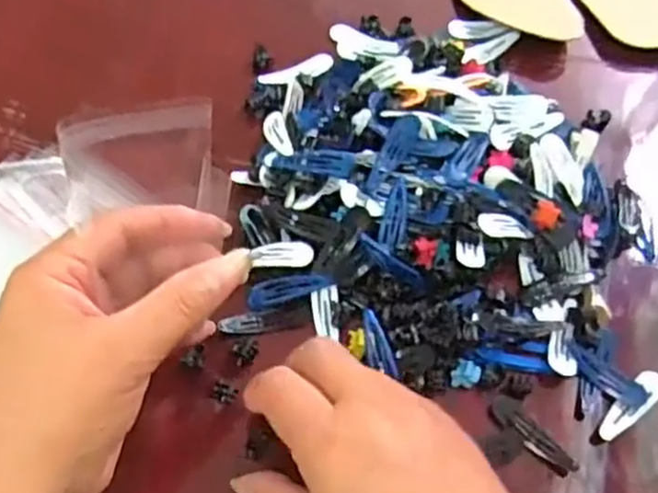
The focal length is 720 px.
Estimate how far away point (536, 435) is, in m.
0.341
